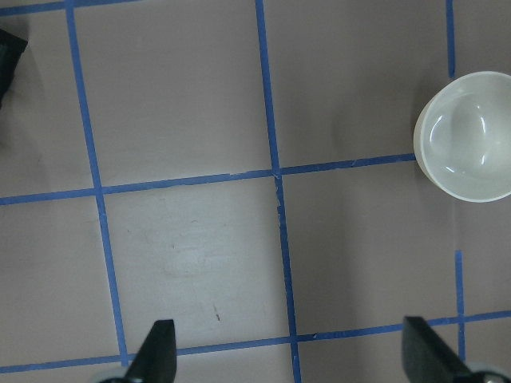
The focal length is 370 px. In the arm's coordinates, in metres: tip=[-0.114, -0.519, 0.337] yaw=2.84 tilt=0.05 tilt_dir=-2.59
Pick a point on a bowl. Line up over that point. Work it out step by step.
Bowl: pixel (461, 135)
Spot straight below the gripper: (261, 215)
Offset right in the picture ≈ 0.269 m
Offset up in the picture ≈ 0.102 m
Picture right, in the arm's axes = (cos(yaw), sin(yaw)) = (cos(2.84), sin(2.84)) = (-0.955, 0.297)
Picture up, in the arm's axes = (-sin(yaw), cos(yaw)) = (-0.297, -0.955)
Move = offset right × picture right + offset up × picture up = 0.269 × (-0.955, 0.297) + 0.102 × (-0.297, -0.955) = (-0.287, -0.018) m
New position = tip + move = (-0.114, -0.519) + (-0.287, -0.018) = (-0.401, -0.537) m
Distance to move = √((-0.287)² + (-0.018)²) = 0.288 m
Already lined up (within 0.02 m)? 0.288 ≥ 0.02, so no
